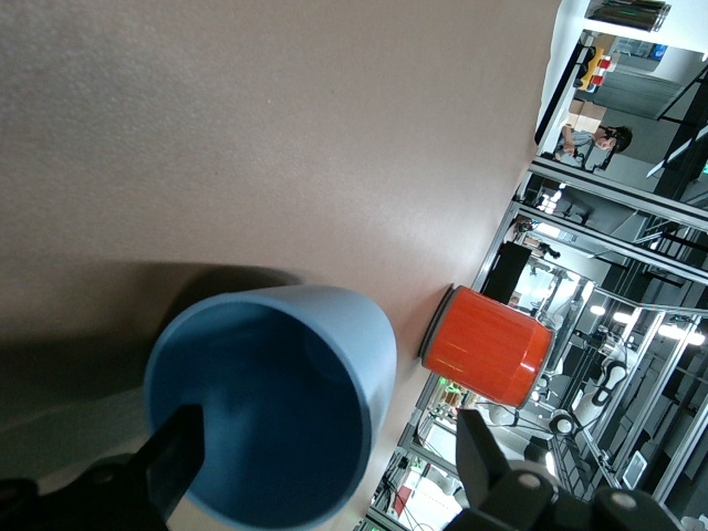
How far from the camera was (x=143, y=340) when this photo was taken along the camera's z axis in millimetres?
136

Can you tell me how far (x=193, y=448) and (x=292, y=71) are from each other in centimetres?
13.1

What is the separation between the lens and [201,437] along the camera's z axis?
0.486ft

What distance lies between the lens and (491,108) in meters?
0.474

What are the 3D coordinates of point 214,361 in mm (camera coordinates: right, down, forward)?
(-56, 36, 168)

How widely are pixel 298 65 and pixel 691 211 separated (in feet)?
4.139

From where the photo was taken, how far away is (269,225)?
0.174 meters

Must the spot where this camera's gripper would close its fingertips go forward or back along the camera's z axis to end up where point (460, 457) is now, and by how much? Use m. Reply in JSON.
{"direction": "back", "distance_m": 0.021}

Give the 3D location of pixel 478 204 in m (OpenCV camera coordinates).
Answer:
(0.199, -0.109, 0.705)

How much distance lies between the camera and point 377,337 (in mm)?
174

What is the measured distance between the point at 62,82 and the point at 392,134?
19.0 centimetres

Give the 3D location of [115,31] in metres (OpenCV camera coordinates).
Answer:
(-0.051, -0.050, 0.089)

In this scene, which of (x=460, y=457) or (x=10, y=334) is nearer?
(x=10, y=334)

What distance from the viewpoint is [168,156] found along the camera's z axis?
11.5cm

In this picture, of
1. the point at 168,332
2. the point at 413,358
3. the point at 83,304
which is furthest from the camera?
the point at 413,358

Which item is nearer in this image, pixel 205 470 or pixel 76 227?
pixel 76 227

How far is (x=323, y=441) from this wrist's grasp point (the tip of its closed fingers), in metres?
0.012

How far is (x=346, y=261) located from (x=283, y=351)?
3.32 inches

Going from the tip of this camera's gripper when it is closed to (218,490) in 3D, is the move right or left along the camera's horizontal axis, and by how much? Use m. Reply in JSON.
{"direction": "left", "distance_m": 0.037}

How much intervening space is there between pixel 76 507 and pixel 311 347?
127 millimetres

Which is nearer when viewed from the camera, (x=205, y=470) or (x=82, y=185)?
(x=82, y=185)

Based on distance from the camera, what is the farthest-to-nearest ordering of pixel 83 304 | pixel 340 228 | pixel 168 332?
pixel 340 228 → pixel 168 332 → pixel 83 304

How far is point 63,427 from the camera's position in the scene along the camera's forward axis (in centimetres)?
12.2

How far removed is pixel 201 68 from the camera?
0.368ft

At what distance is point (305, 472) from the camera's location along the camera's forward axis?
6.21 inches

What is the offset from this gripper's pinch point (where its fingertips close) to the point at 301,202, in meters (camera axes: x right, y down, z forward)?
(-0.014, -0.092, 0.025)
